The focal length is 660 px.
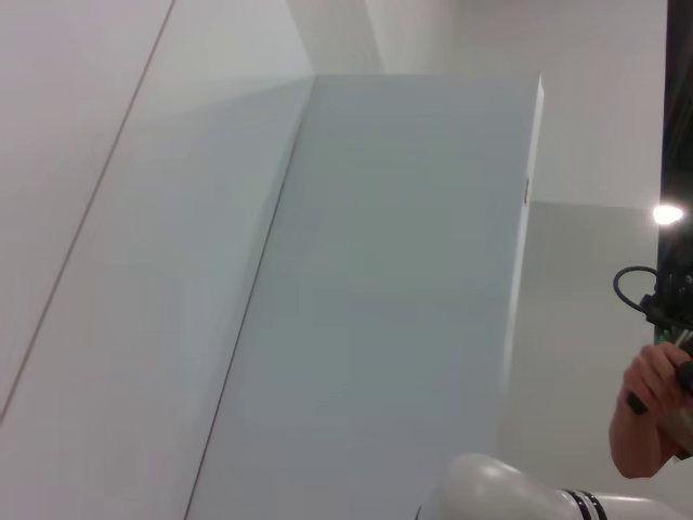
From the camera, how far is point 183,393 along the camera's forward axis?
830 mm

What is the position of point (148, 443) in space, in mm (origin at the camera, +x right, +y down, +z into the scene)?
(-220, 209, 769)

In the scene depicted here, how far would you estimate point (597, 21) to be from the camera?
2.246 meters

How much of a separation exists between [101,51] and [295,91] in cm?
47.3

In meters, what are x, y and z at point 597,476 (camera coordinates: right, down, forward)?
(0.644, 0.534, 1.666)

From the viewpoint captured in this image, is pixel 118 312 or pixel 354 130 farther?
pixel 354 130

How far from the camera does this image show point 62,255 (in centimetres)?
62.4

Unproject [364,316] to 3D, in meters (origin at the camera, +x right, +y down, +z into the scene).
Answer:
(0.036, 0.077, 0.934)

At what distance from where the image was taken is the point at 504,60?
2.241 metres

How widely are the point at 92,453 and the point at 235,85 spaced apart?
0.510 metres

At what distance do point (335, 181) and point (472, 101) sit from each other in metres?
0.260

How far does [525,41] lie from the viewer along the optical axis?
2.255m

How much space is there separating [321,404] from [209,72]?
46.0cm

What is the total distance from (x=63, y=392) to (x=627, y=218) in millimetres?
1734

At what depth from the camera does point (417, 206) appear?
1001 mm

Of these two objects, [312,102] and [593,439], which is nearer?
[312,102]

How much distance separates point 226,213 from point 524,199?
17.18 inches

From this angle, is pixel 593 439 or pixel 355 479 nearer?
pixel 355 479

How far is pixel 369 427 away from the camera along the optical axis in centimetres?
86.5

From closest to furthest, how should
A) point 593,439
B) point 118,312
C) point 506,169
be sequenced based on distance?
point 118,312, point 506,169, point 593,439

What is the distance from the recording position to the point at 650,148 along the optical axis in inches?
79.73

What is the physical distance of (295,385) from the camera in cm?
90.7

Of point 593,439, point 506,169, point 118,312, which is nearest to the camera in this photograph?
point 118,312
